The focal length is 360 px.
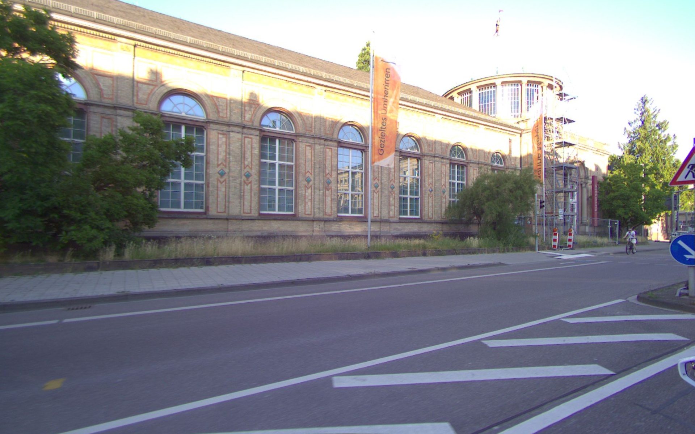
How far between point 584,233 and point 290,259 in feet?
92.4

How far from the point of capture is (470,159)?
28.6 m

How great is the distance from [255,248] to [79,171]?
6258mm

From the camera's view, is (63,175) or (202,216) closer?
(63,175)

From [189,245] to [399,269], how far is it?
7564 millimetres

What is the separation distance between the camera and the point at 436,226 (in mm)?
26422

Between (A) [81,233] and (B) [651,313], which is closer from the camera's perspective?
(B) [651,313]

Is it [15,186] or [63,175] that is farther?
[63,175]

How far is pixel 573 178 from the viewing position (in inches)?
1438

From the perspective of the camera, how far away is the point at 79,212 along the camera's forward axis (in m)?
10.6

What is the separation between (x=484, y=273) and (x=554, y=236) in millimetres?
15208

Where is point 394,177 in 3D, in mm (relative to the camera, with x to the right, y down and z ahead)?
(3014, -2795, 24503)

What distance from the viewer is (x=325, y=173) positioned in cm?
2163

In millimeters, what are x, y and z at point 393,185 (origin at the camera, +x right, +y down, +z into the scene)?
(2977, -2254, 24452)

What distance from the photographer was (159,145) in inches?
522

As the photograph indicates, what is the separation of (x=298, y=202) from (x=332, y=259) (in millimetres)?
7101

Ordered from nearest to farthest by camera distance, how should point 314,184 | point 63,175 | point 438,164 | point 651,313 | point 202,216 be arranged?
point 651,313, point 63,175, point 202,216, point 314,184, point 438,164

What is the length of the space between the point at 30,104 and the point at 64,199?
3.35 metres

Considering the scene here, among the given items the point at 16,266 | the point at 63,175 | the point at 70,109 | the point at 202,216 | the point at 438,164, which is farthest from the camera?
the point at 438,164

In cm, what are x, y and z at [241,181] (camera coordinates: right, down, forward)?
(-577, -194, 1897)

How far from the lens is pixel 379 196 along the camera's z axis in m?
23.7

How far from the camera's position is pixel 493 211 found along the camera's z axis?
21.9 m

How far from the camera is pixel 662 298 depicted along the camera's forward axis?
6.58 meters
